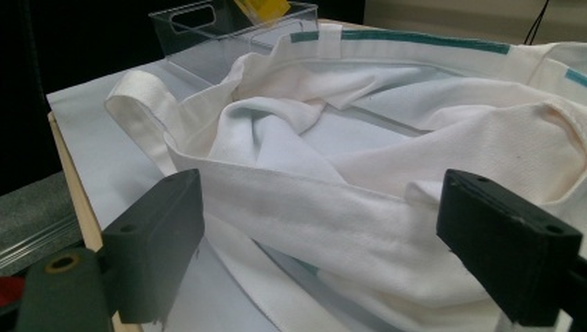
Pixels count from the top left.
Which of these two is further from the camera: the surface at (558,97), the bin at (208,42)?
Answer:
the bin at (208,42)
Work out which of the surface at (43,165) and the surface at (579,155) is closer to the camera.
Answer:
the surface at (579,155)
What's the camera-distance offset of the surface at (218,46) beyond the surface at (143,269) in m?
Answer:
roughly 0.290 m
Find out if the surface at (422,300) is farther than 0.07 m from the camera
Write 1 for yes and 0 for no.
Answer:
1
